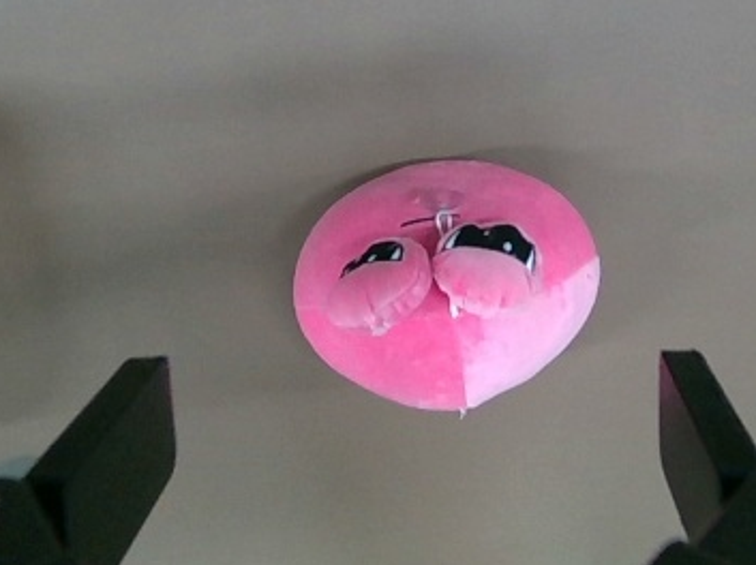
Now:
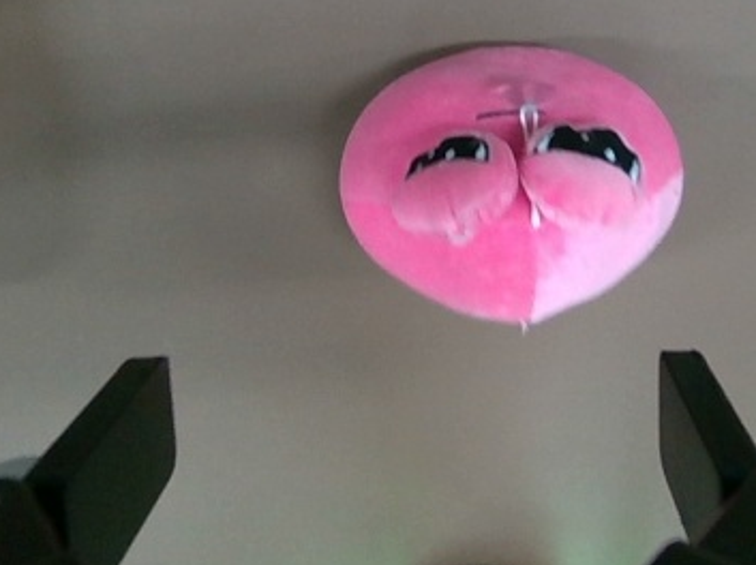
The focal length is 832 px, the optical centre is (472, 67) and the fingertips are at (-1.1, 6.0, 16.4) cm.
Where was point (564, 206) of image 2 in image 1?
[467, 294]
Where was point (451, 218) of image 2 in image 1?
[371, 312]
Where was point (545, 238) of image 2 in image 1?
[464, 326]
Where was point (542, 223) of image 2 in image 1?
[460, 313]
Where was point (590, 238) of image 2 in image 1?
[504, 323]
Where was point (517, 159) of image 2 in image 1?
[430, 257]
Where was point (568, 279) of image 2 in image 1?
[492, 362]
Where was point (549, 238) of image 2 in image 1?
[468, 326]
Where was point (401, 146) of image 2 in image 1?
[337, 257]
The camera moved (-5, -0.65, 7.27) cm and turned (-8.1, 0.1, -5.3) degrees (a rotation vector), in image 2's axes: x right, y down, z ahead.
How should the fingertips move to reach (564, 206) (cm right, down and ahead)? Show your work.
Same point in image 1: (467, 294)
Lens distortion: small
With the camera's turn undone = (467, 294) rotated by (8.1, -0.1, 5.3) degrees = (451, 170)
Disparity in x = 451 - 564 = -113 px
Pixels from centre = 451 - 472 = -21 px
Depth = (focal length × move right - pixels from centre × move ahead) / disparity = (832 × (-5) - (-21) × 7.27) / (-113) = (-4160 - (-152.67)) / (-113) = -4007.33 / (-113) = 35.5 cm
Right of the camera = (x - centre x) × depth / focal length = (564 - 472) × 35.5 / 832 = 3.9 cm
Down from the camera = (y - centre y) × depth / focal length = (206 - 67) × 35.5 / 832 = 5.9 cm
From the fingertips = (right, down, depth) - fingertips = (3.9, 5.9, 35.5) - (-1.1, 6.0, 16.4) = (5.0, -0.1, 19.1) cm
Between the fingers? no
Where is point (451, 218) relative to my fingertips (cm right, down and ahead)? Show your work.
Same point in image 1: (371, 312)
Lens distortion: small
With the camera's turn undone = (371, 312) rotated by (8.1, -0.1, 5.3) degrees = (356, 179)
Disparity in x = 356 - 451 = -95 px
Pixels from centre = 356 - 472 = -116 px
Depth = (focal length × move right - pixels from centre × move ahead) / disparity = (832 × (-5) - (-116) × 7.27) / (-95) = (-4160 - (-843.32)) / (-95) = -3316.68 / (-95) = 34.9 cm
Right of the camera = (x - centre x) × depth / focal length = (451 - 472) × 34.9 / 832 = -0.9 cm
Down from the camera = (y - centre y) × depth / focal length = (218 - 67) × 34.9 / 832 = 6.3 cm
From the fingertips = (right, down, depth) - fingertips = (-0.9, 6.3, 34.9) - (-1.1, 6.0, 16.4) = (0.2, 0.3, 18.5) cm
Between the fingers? no
